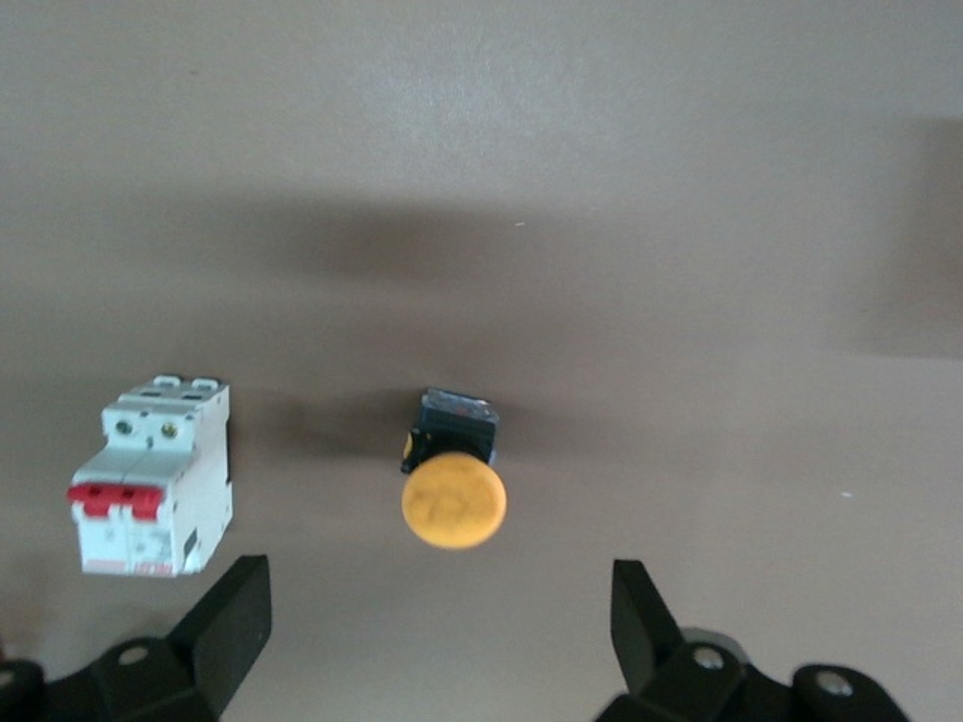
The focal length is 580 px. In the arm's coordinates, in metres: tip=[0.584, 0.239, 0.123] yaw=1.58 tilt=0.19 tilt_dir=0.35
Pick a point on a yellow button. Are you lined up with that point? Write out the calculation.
Yellow button: pixel (453, 500)
Where the gripper would land: (445, 485)
Offset right in the image ≈ 0.003 m
Offset up in the image ≈ -0.006 m
Image right, in the arm's axes = (cos(yaw), sin(yaw)) = (cos(1.58), sin(1.58)) = (-0.009, 1.000)
Image up, in the arm's axes = (-sin(yaw), cos(yaw)) = (-1.000, -0.009)
Move = offset right × image right + offset up × image up = 0.003 × (-0.009, 1.000) + (-0.006) × (-1.000, -0.009) = (0.006, 0.003) m
Goal = tip + move = (0.584, 0.239) + (0.006, 0.003) = (0.590, 0.242) m
Length of the move = √(0.006² + 0.003²) = 0.007 m
Lined up (within 0.02 m)? 0.007 < 0.02, so yes
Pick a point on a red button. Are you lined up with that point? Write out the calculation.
Red button: pixel (95, 495)
Where the gripper would land: (445, 485)
Offset right in the image ≈ -0.128 m
Offset up in the image ≈ -0.001 m
Image right, in the arm's axes = (cos(yaw), sin(yaw)) = (cos(1.58), sin(1.58)) = (-0.009, 1.000)
Image up, in the arm's axes = (-sin(yaw), cos(yaw)) = (-1.000, -0.009)
Move = offset right × image right + offset up × image up = -0.128 × (-0.009, 1.000) + (-0.001) × (-1.000, -0.009) = (0.002, -0.128) m
Goal = tip + move = (0.584, 0.239) + (0.002, -0.128) = (0.586, 0.111) m
Length of the move = √(0.002² + (-0.128)²) = 0.128 m
Lined up (within 0.02 m)? 0.128 ≥ 0.02, so no
